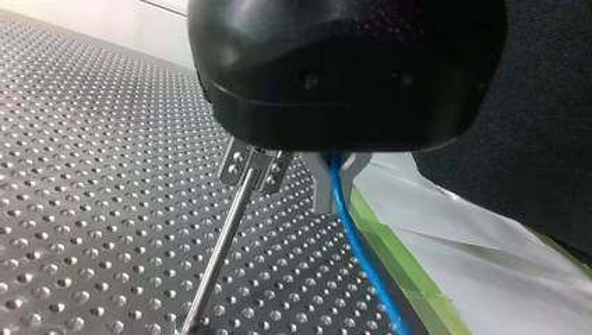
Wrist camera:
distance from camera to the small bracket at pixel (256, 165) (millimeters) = 203
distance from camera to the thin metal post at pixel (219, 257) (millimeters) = 224
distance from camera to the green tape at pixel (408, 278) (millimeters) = 405
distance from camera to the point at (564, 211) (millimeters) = 723
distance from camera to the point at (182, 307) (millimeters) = 264
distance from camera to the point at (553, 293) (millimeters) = 534
